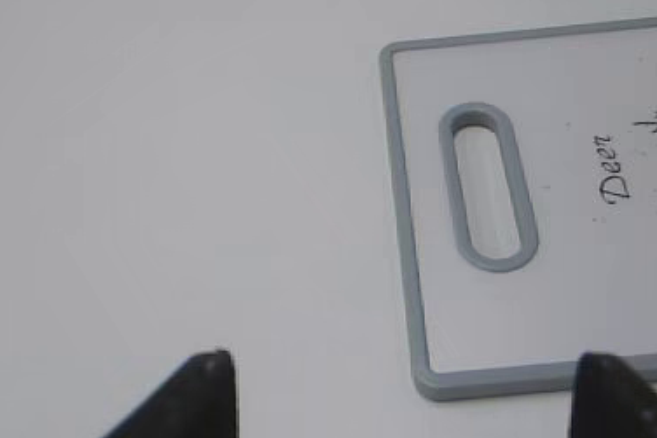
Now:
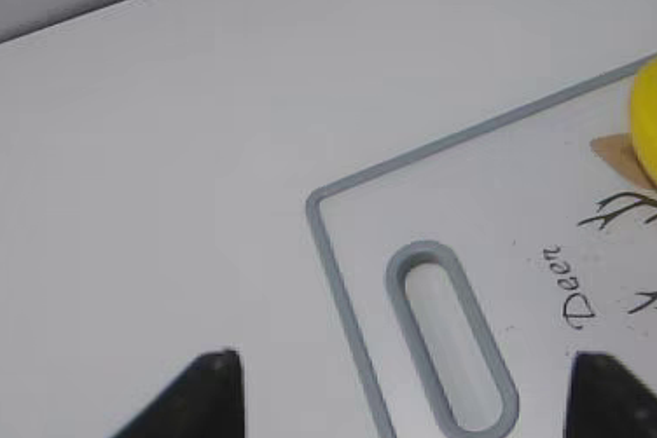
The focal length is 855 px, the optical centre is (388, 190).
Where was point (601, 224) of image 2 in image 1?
[656, 128]
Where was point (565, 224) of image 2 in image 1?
[621, 121]
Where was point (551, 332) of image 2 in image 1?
[584, 199]
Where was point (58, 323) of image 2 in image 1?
[123, 91]
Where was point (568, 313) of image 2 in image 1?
[605, 189]
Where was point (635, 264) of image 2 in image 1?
out of view
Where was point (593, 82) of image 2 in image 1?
out of view
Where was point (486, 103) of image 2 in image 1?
[572, 15]
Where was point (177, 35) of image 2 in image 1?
out of view
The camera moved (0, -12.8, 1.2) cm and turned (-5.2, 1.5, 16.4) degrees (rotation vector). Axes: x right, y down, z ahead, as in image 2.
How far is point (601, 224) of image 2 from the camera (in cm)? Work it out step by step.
Match in image 1: (656, 128)
Lens distortion: small
Corrected for the turn = (656, 128) rotated by (5.2, -1.5, -16.4) degrees = (596, -20)
Disparity in y = -20 − 224 = -244 px
Pixels from centre = -20 − 190 = -210 px
Depth = (focal length × move down − pixels from centre × move ahead) / disparity = (855 × (-12.8) − (-210) × 1.2) / (-244) = (-10944 − (-252)) / (-244) = -10692 / (-244) = 43.8 cm
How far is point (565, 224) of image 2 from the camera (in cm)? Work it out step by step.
Match in image 1: (621, 121)
Lens distortion: small
Corrected for the turn = (621, 121) rotated by (5.2, -1.5, -16.4) degrees = (560, -17)
Disparity in y = -17 − 224 = -241 px
Pixels from centre = -17 − 190 = -207 px
Depth = (focal length × move down − pixels from centre × move ahead) / disparity = (855 × (-12.8) − (-207) × 1.2) / (-241) = (-10944 − (-248.4)) / (-241) = -10695.6 / (-241) = 44.4 cm
